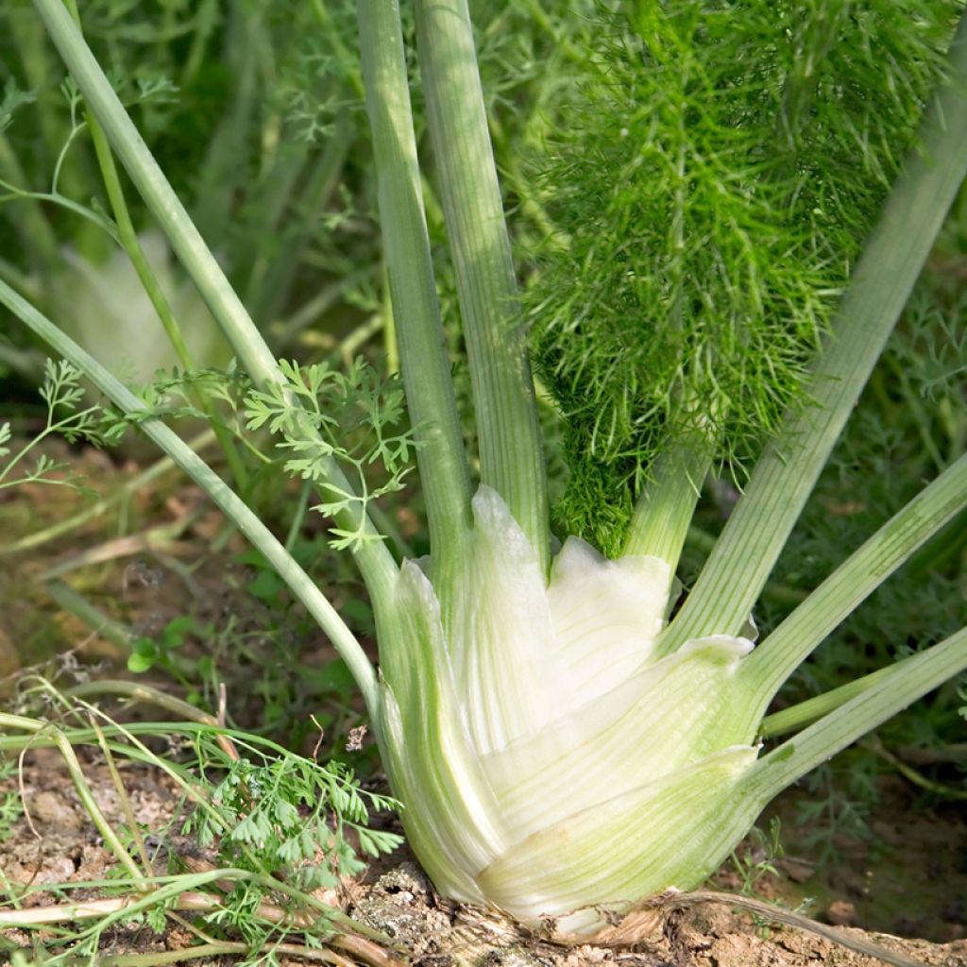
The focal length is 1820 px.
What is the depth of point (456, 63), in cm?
49.0
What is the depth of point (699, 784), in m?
0.480
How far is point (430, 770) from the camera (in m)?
0.484
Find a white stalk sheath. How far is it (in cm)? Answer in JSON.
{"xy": [560, 727], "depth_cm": 48.4}
